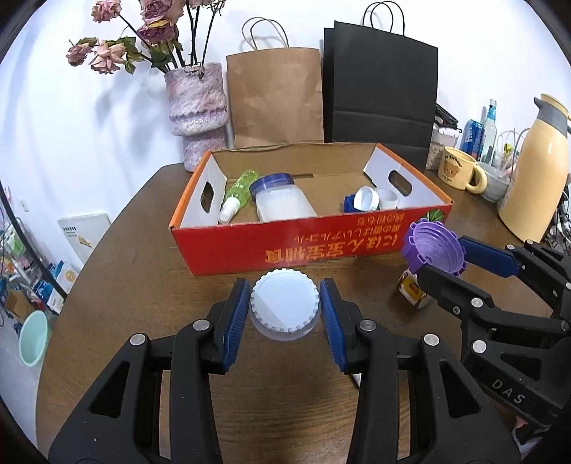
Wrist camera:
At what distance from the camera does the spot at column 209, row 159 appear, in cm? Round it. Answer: 34 cm
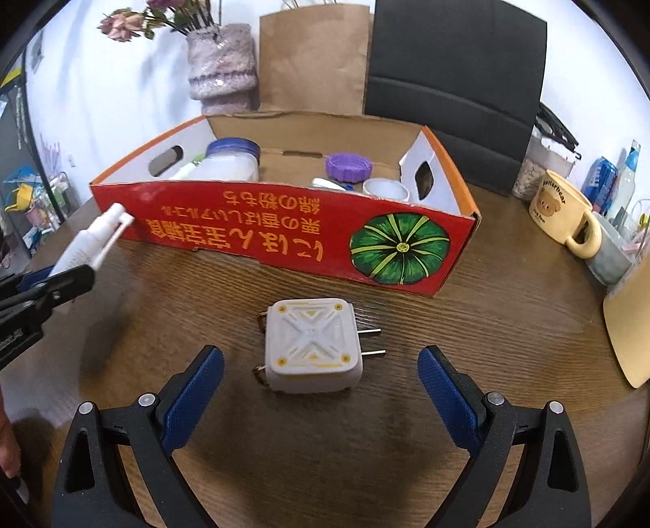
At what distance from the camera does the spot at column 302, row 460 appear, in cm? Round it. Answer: 9 cm
